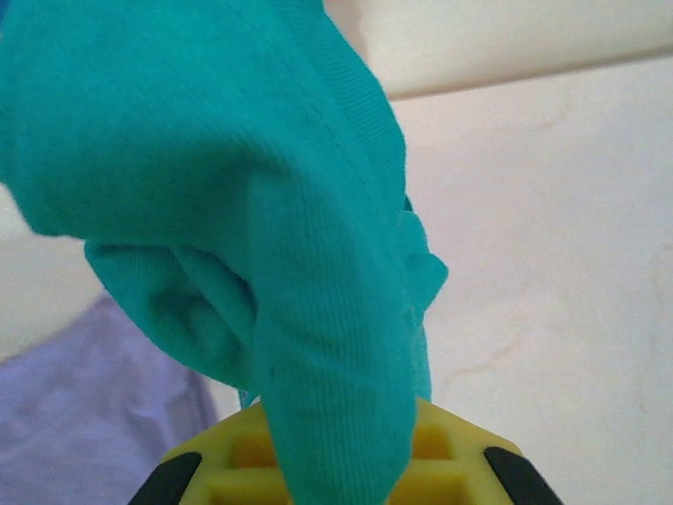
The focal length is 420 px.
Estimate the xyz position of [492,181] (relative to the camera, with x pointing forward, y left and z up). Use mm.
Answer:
(413, -156, 71)

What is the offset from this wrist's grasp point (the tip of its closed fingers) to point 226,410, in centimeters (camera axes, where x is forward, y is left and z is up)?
(22.1, 8.6, -8.6)

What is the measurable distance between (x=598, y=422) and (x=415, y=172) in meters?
0.27

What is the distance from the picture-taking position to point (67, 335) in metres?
0.30

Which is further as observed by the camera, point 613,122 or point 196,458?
point 613,122

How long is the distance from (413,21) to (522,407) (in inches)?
13.78

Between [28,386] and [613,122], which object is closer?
[28,386]

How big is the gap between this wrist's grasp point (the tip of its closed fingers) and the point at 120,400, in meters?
0.25

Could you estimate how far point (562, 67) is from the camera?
1.604 ft

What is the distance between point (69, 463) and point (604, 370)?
0.40 metres

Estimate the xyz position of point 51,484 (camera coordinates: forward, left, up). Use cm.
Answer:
(25.6, 17.9, -14.5)

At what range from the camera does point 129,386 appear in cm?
28.3

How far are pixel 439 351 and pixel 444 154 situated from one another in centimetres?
20.2

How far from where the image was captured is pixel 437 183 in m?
0.41

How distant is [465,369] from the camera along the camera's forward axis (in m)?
0.34

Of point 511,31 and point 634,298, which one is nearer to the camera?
point 634,298

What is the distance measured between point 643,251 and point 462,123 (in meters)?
0.21

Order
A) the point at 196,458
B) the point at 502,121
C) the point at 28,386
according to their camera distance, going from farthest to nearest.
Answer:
the point at 502,121 > the point at 28,386 > the point at 196,458

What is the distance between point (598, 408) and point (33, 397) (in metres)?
0.42

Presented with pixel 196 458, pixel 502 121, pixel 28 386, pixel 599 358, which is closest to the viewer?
pixel 196 458

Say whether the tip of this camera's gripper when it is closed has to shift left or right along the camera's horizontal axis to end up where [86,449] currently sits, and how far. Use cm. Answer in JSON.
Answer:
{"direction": "left", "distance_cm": 16.3}

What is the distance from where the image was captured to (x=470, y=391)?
1.079 ft

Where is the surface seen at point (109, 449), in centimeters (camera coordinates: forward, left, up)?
(26.4, 14.7, -12.8)

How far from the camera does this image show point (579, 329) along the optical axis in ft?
1.16

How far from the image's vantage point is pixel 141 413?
0.28m

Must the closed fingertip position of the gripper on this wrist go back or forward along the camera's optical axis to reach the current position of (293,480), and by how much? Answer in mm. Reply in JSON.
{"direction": "back", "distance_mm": 35}

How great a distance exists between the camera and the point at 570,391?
1.089 ft
